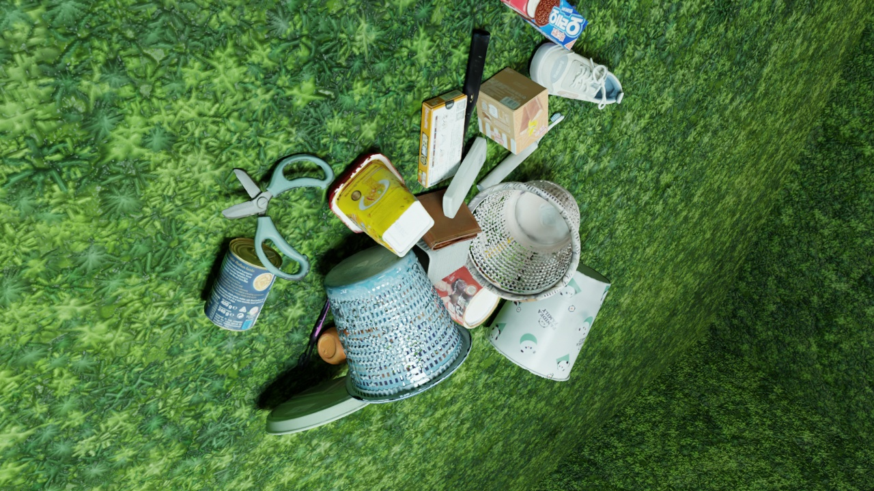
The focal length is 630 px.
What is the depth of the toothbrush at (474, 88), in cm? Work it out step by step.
Edges: (482, 29), (464, 135)
Physical size parallel to the image plane ~ 17.3 cm
Size in pixels = sqrt((482 - 464)**2 + (135 - 29)**2) = 108 px
Depth = focal length * physical size / size in pixels = 630 * 17.3 / 108 = 100.9 cm
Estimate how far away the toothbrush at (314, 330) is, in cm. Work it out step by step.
Edges: (329, 301), (299, 367)
Physical size parallel to the image plane ~ 12.7 cm
Size in pixels = sqrt((329 - 299)**2 + (367 - 301)**2) = 72 px
Depth = focal length * physical size / size in pixels = 630 * 12.7 / 72 = 111.1 cm
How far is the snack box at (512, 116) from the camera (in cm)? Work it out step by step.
Edges: (512, 69), (512, 153)
Physical size parallel to the image plane ~ 14.0 cm
Size in pixels = 153 - 69 = 84 px
Depth = focal length * physical size / size in pixels = 630 * 14.0 / 84 = 105.0 cm
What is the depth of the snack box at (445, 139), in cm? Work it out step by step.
Edges: (445, 93), (438, 183)
Physical size parallel to the image plane ~ 14.6 cm
Size in pixels = sqrt((445 - 438)**2 + (183 - 93)**2) = 90 px
Depth = focal length * physical size / size in pixels = 630 * 14.6 / 90 = 102.2 cm
